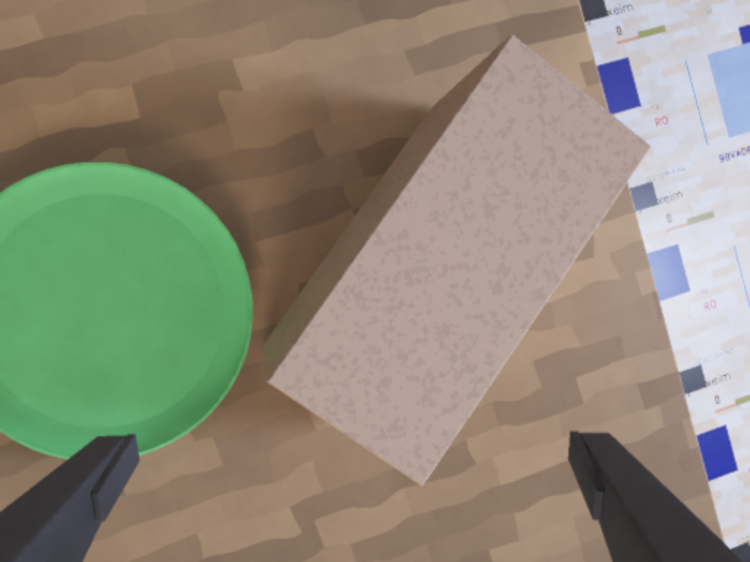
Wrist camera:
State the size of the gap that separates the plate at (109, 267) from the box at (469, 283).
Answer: About 1.0 cm
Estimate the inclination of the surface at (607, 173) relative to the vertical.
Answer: About 90 degrees
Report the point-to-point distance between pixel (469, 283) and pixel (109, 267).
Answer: About 25.6 cm
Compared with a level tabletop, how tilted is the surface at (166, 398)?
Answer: About 0 degrees
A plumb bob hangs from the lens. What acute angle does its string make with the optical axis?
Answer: About 9 degrees
